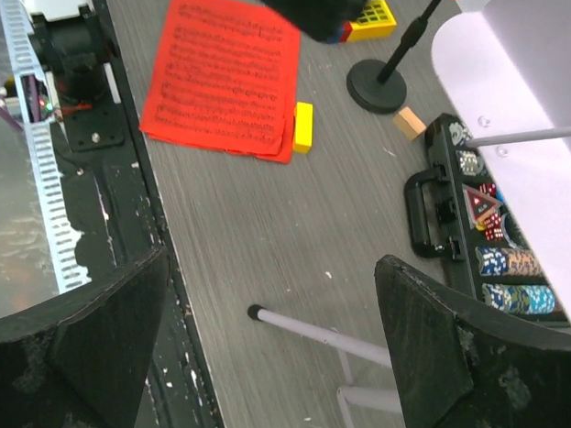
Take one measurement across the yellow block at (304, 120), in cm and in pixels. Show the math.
Real size ≈ 8.2 cm
Endpoints: (301, 153), (306, 102)
Size in pixels = √((306 − 301)² + (153 − 102)²) = 51 px
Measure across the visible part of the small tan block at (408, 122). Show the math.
Real size ≈ 5.3 cm
Endpoints: (398, 112), (420, 135)
Size in pixels = √((420 − 398)² + (135 − 112)²) = 32 px
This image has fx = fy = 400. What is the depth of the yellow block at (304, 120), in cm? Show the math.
Distance = focal length × real size ÷ size in pixels = 400 × 8.2 ÷ 51 = 64.3 cm
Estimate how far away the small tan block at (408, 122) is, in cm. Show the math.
Distance = focal length × real size ÷ size in pixels = 400 × 5.3 ÷ 32 = 66.2 cm
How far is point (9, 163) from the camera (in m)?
0.50
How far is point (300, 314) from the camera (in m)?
0.53
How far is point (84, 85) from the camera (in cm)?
51.6
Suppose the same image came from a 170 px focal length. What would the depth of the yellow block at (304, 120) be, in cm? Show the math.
Distance = focal length × real size ÷ size in pixels = 170 × 8.2 ÷ 51 = 27.3 cm
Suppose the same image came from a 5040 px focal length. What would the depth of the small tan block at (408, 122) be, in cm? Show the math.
Distance = focal length × real size ÷ size in pixels = 5040 × 5.3 ÷ 32 = 834.8 cm
